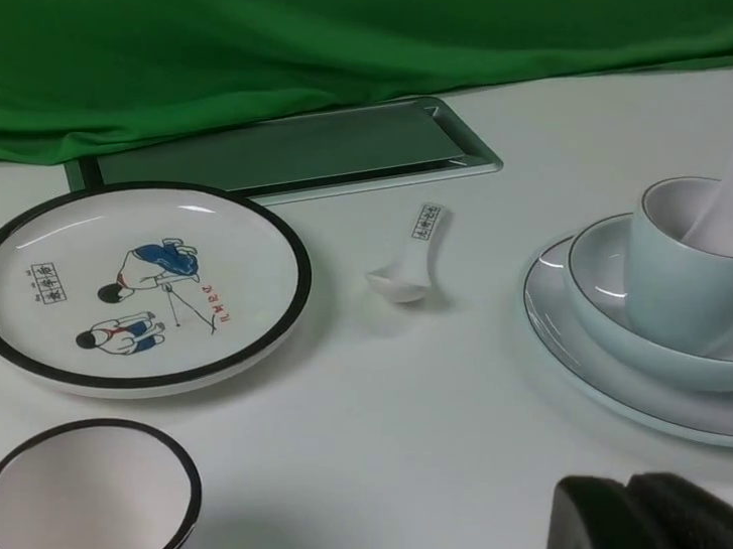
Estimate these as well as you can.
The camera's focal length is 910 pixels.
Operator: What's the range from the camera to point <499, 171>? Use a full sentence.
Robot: Seen from the camera, point <499, 171> lies at a depth of 66.5 cm.
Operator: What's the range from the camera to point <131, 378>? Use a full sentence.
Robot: Seen from the camera, point <131, 378> lies at a depth of 43.7 cm.
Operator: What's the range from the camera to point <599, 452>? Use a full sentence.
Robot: Seen from the camera, point <599, 452> lies at a depth of 45.4 cm.
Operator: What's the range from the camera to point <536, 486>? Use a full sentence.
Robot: Seen from the camera, point <536, 486> lies at a depth of 43.3 cm.
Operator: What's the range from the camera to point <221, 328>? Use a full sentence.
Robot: Seen from the camera, point <221, 328> lies at a depth of 49.4 cm.
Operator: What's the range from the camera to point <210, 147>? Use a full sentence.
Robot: Seen from the camera, point <210, 147> lies at a depth of 65.9 cm.
